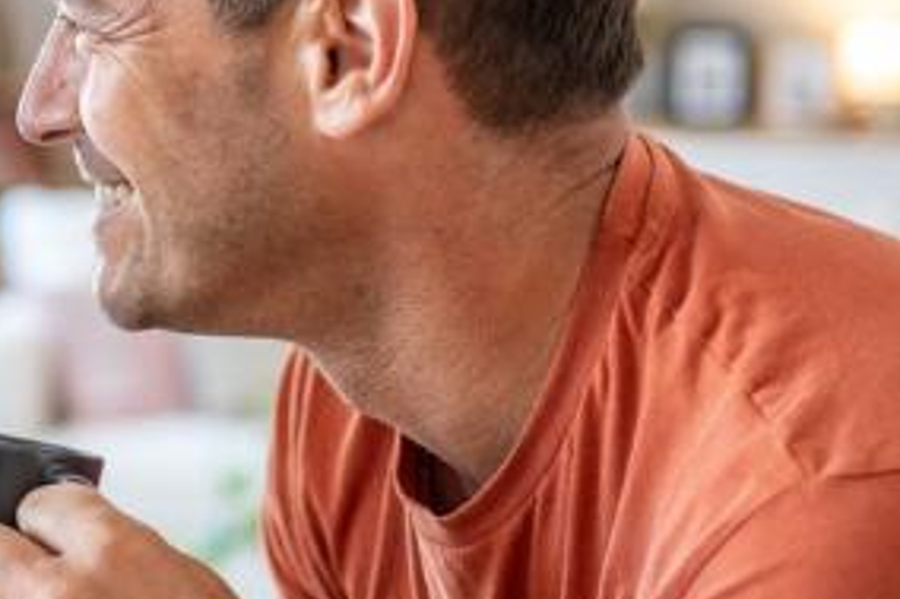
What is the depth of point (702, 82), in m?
6.801
